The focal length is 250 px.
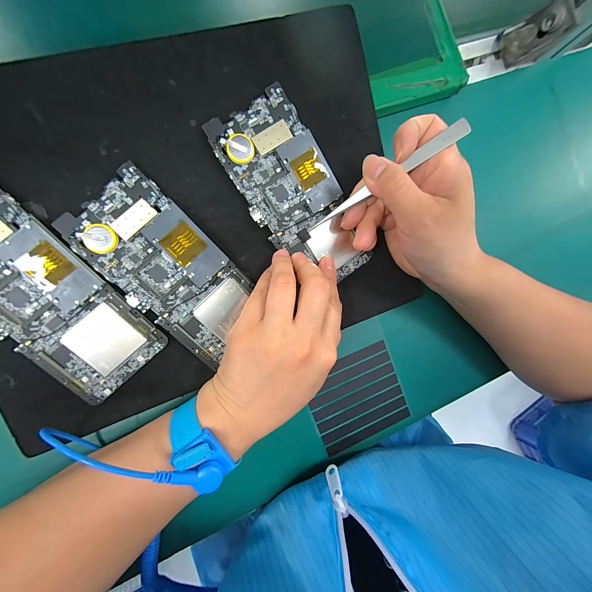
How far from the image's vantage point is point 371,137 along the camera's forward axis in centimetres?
22.1

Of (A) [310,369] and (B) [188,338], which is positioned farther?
(B) [188,338]

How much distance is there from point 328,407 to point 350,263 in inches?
5.41

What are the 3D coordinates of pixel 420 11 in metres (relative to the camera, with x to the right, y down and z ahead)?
(0.115, -0.262, 0.231)

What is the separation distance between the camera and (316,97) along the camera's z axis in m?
0.21

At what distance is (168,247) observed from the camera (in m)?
0.19

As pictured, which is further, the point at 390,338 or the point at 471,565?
the point at 390,338

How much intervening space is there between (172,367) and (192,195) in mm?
138

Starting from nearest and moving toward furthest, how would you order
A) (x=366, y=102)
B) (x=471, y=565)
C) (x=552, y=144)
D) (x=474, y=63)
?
(x=471, y=565)
(x=366, y=102)
(x=474, y=63)
(x=552, y=144)

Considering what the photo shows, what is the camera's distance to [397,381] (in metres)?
0.25

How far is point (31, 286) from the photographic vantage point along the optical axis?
0.566 ft

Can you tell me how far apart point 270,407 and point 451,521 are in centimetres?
15.0

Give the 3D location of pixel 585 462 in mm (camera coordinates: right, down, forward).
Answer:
(234, 135, 202)

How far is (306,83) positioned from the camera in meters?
0.20

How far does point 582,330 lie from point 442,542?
0.20 meters

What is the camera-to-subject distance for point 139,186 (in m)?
0.18

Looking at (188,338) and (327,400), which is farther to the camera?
(327,400)

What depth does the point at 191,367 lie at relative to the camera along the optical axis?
0.21 m

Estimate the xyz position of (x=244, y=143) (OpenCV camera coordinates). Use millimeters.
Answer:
(-39, -115, 189)

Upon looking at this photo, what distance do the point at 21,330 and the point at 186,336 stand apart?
107 millimetres

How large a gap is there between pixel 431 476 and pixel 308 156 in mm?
274

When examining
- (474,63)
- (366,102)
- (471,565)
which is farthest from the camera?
(474,63)

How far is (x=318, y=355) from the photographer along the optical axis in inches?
6.57
